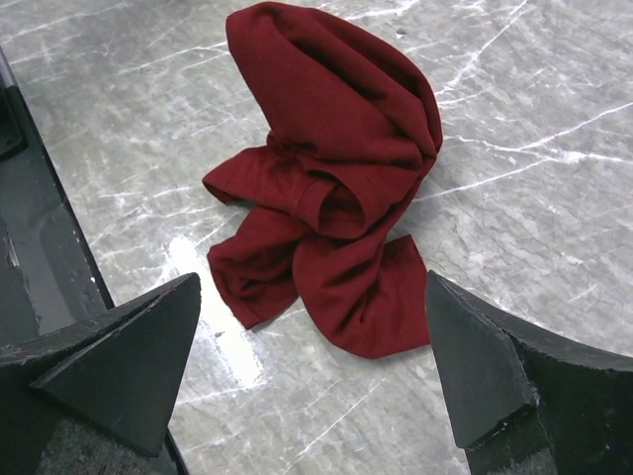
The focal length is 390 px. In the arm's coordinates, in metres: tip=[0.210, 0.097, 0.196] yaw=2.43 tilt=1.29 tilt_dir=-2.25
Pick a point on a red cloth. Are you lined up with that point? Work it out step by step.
Red cloth: at (343, 162)
Spot straight below the gripper: (347, 344)
Offset right in the image ≈ 0.005 m
Offset up in the image ≈ 0.127 m
Image right, in the arm's axes = (cos(yaw), sin(yaw)) = (cos(2.43), sin(2.43)) = (-0.757, 0.653)
Image up, in the arm's axes = (-sin(yaw), cos(yaw)) = (-0.653, -0.757)
Move = offset right × image right + offset up × image up = 0.005 × (-0.757, 0.653) + 0.127 × (-0.653, -0.757) = (-0.087, -0.093) m
Target = tip + move = (0.210, 0.097) + (-0.087, -0.093) = (0.123, 0.004) m
Distance to move = √((-0.087)² + (-0.093)²) = 0.127 m
Lined up (within 0.02 m)? 0.127 ≥ 0.02, so no
